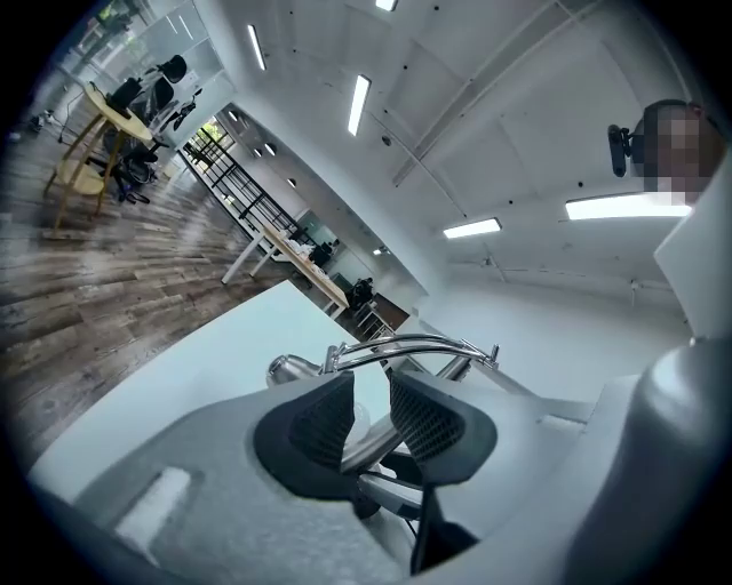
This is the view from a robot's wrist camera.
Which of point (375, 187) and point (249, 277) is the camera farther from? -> Point (375, 187)
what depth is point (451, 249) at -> 4.12m
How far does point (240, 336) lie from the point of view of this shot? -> 0.27m
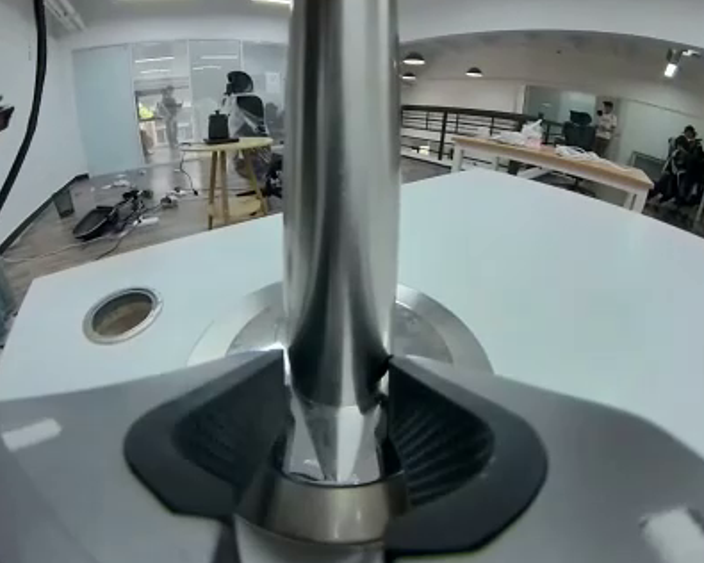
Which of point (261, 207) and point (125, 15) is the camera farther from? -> Point (125, 15)
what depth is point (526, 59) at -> 3.50m
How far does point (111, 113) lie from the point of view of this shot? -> 2.99m
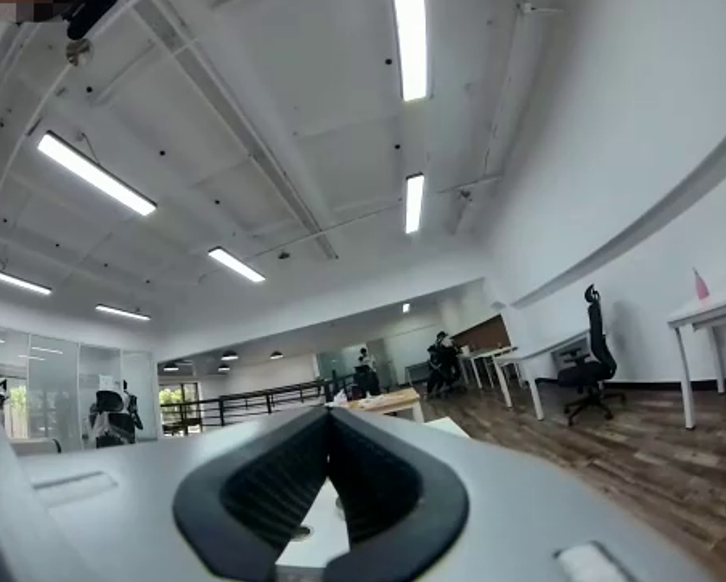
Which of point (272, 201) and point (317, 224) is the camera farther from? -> Point (317, 224)
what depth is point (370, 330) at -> 5.83m
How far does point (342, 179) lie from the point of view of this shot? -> 3.03m
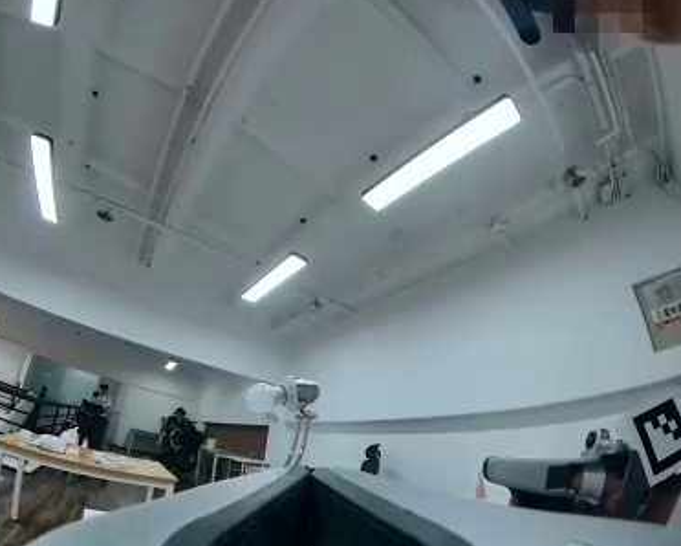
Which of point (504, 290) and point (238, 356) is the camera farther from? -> Point (238, 356)
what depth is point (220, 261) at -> 3.71m
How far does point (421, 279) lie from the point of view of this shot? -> 3.36m
